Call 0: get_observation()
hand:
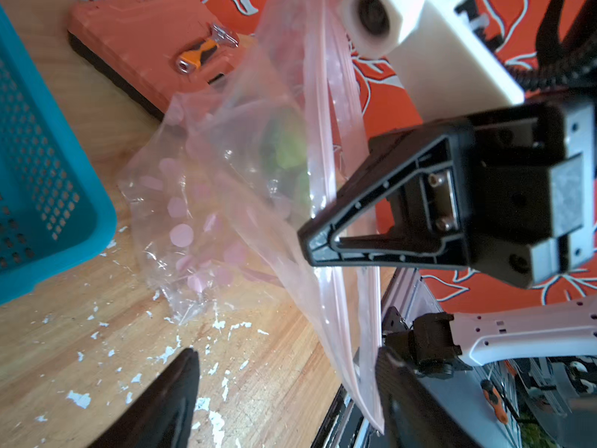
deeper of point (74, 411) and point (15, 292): point (74, 411)
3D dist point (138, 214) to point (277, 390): 28.2 cm
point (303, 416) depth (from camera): 35.4 cm
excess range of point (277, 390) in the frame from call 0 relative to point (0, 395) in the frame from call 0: 15.3 cm
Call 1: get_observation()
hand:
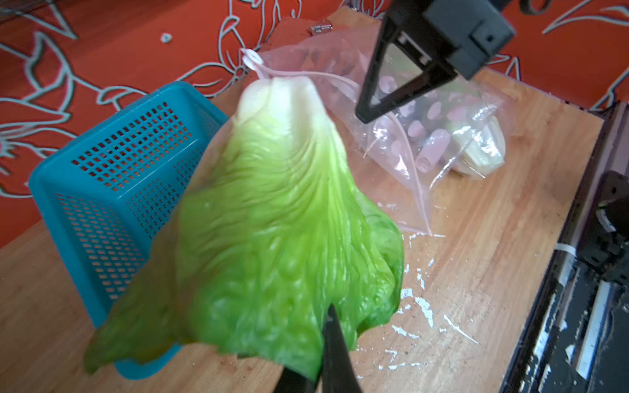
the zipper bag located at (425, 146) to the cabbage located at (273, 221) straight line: 35.6 cm
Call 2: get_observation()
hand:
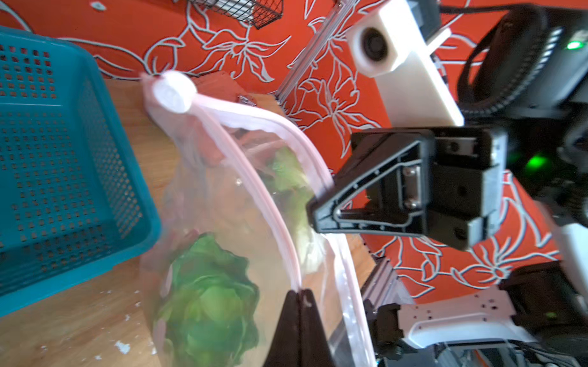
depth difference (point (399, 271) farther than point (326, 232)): 62.8 cm
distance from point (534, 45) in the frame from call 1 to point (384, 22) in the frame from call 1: 62.5 cm
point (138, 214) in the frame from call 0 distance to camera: 30.5 cm
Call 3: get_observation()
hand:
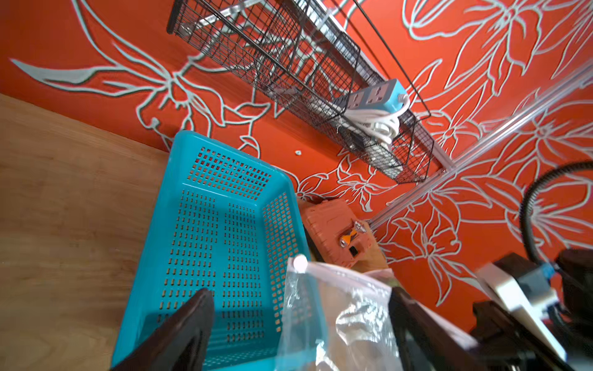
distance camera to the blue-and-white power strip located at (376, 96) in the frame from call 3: 34.1 cm
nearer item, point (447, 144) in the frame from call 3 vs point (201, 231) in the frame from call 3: point (201, 231) in the frame from call 3
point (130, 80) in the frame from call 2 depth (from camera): 52.3 cm
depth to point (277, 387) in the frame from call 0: 34.5 cm
